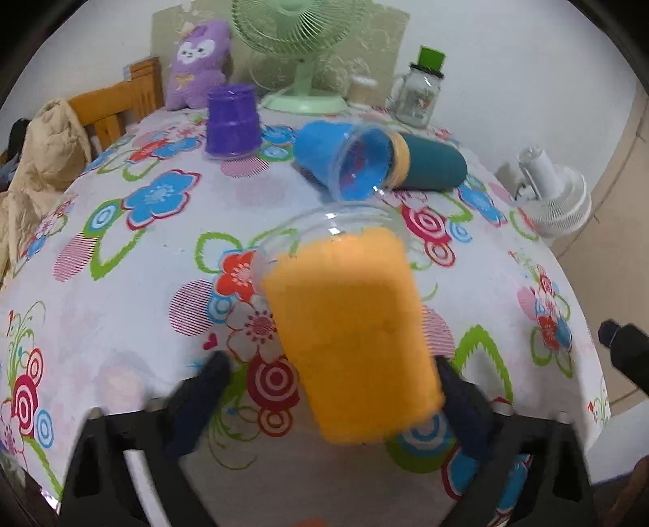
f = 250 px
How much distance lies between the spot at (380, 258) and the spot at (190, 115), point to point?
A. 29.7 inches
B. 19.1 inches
B
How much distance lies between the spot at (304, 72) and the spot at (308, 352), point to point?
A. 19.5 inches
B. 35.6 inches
A
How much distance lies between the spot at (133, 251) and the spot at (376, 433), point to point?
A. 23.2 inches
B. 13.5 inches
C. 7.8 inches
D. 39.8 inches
C
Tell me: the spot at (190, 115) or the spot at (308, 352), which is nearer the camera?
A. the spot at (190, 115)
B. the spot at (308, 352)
B
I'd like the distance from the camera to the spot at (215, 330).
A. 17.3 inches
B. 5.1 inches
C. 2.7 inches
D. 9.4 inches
B
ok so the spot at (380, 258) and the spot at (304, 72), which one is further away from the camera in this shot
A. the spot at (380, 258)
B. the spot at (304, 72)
B
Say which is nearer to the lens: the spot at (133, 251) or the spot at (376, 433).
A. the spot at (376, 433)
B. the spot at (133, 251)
A
